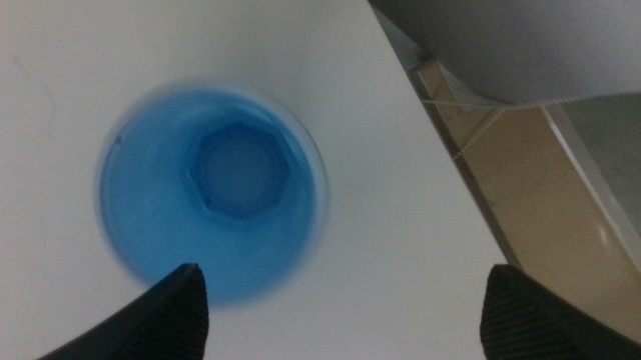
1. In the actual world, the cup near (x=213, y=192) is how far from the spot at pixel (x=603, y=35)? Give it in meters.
approx. 0.250 m
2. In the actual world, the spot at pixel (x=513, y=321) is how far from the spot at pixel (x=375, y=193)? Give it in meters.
approx. 0.121 m
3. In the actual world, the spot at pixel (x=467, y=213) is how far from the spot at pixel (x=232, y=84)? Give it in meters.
approx. 0.128 m
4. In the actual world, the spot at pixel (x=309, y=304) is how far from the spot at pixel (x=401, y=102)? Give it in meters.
approx. 0.107 m
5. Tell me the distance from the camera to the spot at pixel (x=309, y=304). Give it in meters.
approx. 0.222 m
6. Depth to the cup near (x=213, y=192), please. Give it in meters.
approx. 0.213 m
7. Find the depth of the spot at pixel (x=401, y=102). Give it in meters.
approx. 0.215 m
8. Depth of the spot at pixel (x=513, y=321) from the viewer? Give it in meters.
approx. 0.101 m
